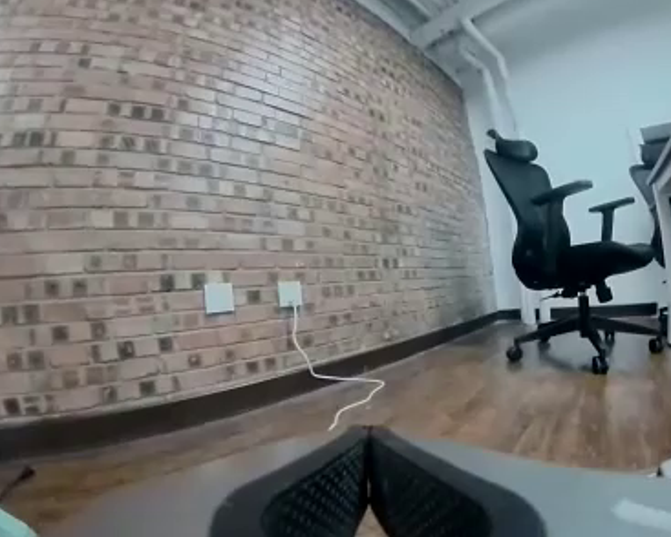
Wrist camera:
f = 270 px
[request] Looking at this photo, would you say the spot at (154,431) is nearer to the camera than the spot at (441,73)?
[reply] yep
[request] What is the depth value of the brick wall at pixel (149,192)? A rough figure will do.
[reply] about 760 millimeters
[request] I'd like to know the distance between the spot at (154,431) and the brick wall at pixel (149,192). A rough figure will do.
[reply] about 702 millimeters
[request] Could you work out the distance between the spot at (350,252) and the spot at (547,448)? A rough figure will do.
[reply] about 998 millimeters
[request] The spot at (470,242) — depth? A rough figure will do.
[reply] about 1998 millimeters
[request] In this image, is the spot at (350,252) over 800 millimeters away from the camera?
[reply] yep
